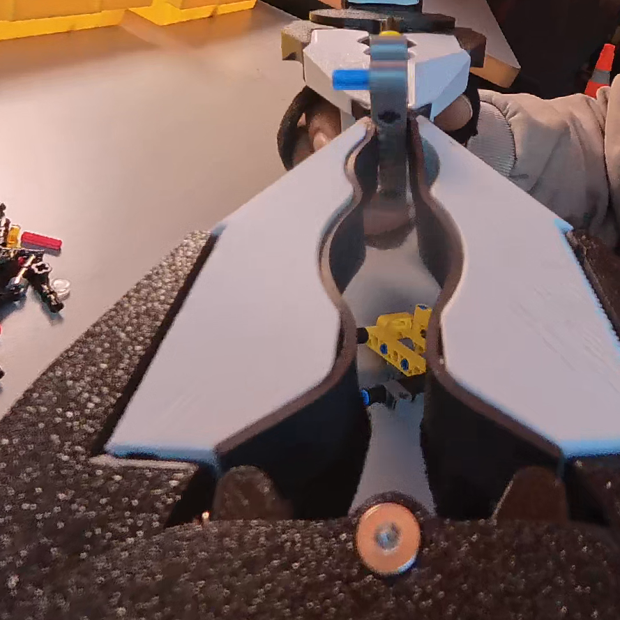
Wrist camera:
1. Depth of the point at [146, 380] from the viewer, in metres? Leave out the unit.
0.079
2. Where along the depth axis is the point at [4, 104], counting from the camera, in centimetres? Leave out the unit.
34.5
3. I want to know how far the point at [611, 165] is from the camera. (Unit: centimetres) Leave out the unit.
37.7
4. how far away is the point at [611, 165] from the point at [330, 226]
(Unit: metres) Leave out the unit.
0.371
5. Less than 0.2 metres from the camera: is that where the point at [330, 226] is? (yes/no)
yes
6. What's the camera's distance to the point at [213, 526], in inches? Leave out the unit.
2.5
